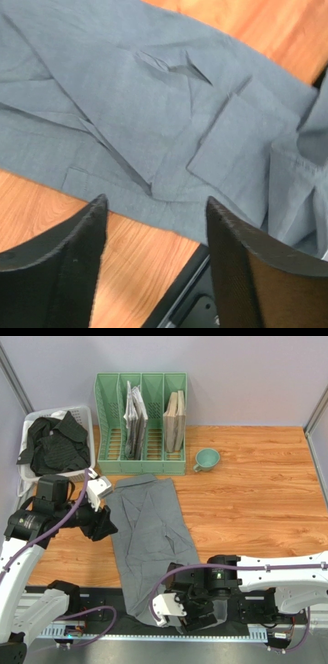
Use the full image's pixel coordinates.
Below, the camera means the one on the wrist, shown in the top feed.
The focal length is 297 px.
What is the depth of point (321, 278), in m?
0.04
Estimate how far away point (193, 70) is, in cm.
38.4
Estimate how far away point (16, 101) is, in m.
0.35
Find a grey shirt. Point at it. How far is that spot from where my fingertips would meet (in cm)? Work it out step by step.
Where the fingertips would meet: pixel (156, 204), depth ≈ 14.9 cm
Grey shirt: pixel (122, 102), depth ≈ 36.9 cm
Forward = object depth − fingertip depth = 36.9 − 14.9 = 22.0 cm
Right of the fingertips ≈ -4.3 cm
Down from the fingertips ≈ -9.9 cm
Straight-line distance = √(forward² + right² + down²) = √(22.0² + (-4.3)² + (-9.9)²) = 24.5 cm
